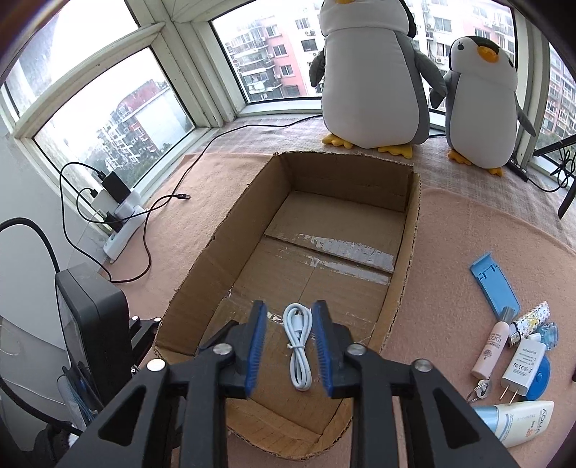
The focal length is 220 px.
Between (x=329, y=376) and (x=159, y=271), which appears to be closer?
(x=329, y=376)

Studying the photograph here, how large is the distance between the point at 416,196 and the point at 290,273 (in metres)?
0.144

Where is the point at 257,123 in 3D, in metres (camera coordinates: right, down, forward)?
(-0.075, -0.302, 0.466)

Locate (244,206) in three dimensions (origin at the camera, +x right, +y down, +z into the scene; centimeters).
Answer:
(-4.7, -4.6, 22.6)

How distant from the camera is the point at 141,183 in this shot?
437 mm

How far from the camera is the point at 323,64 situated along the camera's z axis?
0.257 meters

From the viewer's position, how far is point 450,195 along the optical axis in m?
0.223

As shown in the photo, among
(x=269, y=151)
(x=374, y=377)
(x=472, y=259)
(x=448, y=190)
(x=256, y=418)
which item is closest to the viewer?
(x=374, y=377)

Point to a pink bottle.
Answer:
[489, 349]

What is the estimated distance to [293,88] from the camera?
0.426 meters

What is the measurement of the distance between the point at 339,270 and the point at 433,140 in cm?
30.0

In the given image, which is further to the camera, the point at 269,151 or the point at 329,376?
the point at 269,151

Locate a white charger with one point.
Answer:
(522,367)

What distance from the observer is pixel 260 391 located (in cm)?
17.0

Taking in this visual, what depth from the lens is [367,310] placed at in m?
0.186

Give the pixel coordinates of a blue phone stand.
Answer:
(493, 288)

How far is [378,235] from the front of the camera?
219 mm

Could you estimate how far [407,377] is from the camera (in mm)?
62

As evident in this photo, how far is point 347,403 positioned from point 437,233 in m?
0.193

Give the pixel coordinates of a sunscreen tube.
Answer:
(514,420)

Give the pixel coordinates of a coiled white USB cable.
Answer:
(296, 345)

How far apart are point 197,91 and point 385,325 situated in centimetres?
61.8

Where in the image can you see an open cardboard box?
(406, 230)
